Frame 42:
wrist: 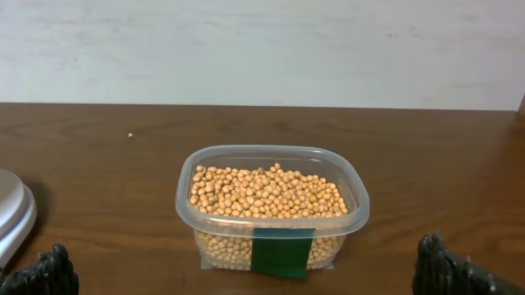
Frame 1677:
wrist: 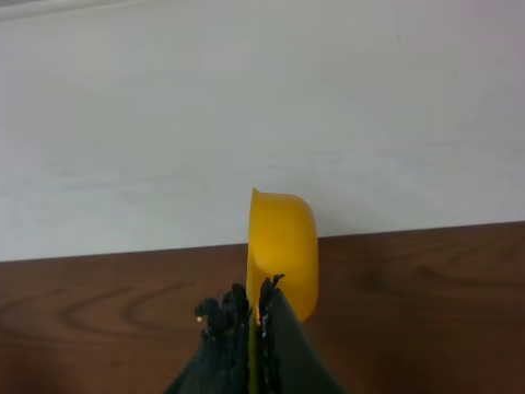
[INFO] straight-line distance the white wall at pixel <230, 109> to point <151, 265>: 28.0 centimeters
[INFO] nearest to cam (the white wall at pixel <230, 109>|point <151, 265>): The white wall at pixel <230, 109>
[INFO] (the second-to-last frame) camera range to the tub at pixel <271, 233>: 24.8 centimeters
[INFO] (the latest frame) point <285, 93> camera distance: 39.6 centimeters
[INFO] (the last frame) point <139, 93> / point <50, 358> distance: 35.6 centimeters
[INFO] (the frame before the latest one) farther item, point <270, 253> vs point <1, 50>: Point <1, 50>
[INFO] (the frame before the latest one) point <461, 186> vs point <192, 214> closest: Point <192, 214>
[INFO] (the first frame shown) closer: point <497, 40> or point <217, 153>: Point <217, 153>
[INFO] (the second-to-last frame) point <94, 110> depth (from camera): 56.7 centimeters
